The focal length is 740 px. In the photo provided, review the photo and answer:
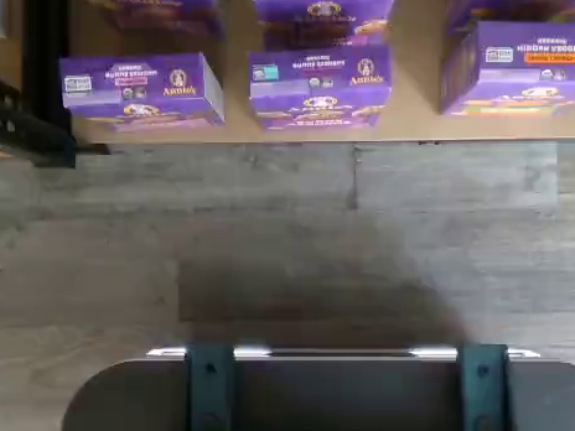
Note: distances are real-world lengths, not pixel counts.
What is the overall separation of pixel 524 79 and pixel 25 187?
66.0 cm

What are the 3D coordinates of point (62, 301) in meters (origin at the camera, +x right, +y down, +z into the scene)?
(-0.305, 0.117, 1.014)

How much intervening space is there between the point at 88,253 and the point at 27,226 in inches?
3.55

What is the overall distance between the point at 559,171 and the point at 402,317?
28.2 cm

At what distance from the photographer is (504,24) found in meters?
0.73

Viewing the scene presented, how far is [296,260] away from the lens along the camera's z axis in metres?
1.00

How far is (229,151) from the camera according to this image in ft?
3.32

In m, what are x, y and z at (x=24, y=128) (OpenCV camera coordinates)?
(-0.290, -0.096, 0.835)

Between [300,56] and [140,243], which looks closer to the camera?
[300,56]

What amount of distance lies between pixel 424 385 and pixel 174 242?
0.46 meters

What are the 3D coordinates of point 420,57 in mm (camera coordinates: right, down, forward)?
(164, -194, 929)

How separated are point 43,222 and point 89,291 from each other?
0.11m

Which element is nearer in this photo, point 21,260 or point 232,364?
point 232,364

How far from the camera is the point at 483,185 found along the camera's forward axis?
99.4cm

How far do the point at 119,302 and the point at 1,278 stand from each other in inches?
6.44

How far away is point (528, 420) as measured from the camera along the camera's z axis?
65.8 cm

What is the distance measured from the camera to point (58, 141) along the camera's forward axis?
0.92 metres

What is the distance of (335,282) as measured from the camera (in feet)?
3.28

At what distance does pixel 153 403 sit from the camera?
0.67 meters

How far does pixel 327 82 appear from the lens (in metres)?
0.73

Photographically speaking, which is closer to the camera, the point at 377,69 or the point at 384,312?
the point at 377,69
